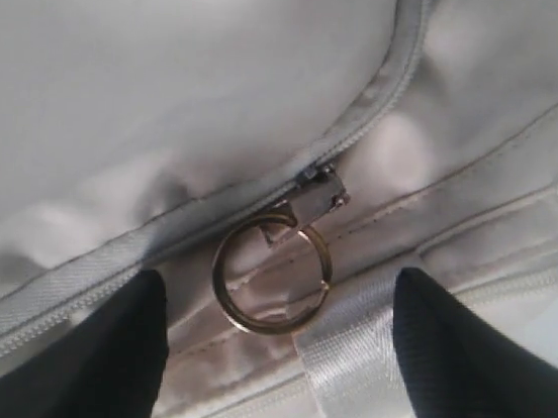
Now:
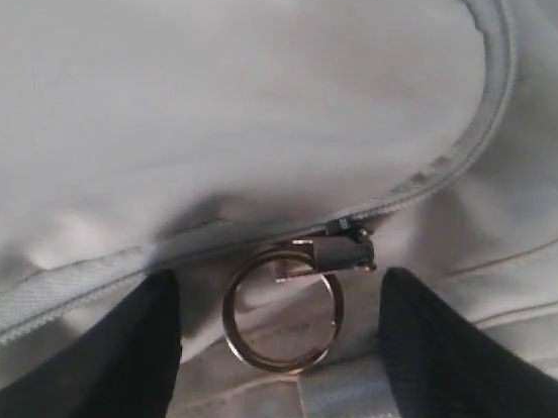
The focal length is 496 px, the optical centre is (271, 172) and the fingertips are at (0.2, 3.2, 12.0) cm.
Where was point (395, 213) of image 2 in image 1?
[355, 143]
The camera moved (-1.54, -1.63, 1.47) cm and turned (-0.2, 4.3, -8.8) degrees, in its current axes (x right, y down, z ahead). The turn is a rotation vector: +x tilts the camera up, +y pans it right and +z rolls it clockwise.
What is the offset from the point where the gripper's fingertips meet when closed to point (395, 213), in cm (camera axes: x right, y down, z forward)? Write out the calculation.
Match in image 1: (355, 143)
Lens distortion: small
Corrected for the turn = (355, 143) rotated by (0.2, -4.3, 8.8) degrees = (321, 152)
Disparity in x = 321 − 395 = -74 px
Pixels from centre = 321 − 271 = 50 px
Depth = (focal length × move right − pixels from centre × move ahead) / disparity = (496 × (-1.54) − 50 × 1.47) / (-74) = (-763.84 − 73.5) / (-74) = -837.34 / (-74) = 11.3 cm
Right of the camera = (x − centre x) × depth / focal length = (395 − 271) × 11.3 / 496 = 2.8 cm
Down from the camera = (y − centre y) × depth / focal length = (213 − 172) × 11.3 / 496 = 0.9 cm
From the fingertips = (right, down, depth) − fingertips = (2.8, 0.9, 11.3) − (0.2, 3.2, 12.0) = (2.6, -2.3, -0.7) cm
Would the fingertips close on that exact spot? no
